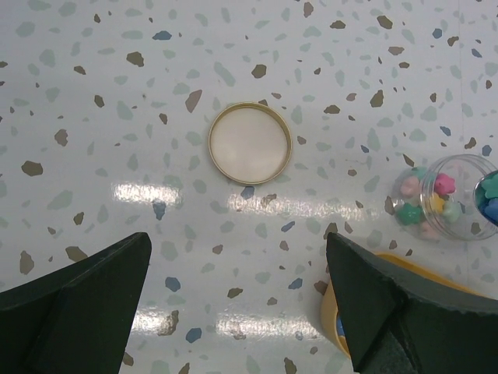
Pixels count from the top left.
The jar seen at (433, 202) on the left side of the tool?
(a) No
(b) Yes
a
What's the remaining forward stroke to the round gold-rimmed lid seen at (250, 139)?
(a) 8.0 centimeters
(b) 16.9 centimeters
b
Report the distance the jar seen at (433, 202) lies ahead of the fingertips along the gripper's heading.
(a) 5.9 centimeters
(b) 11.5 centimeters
b
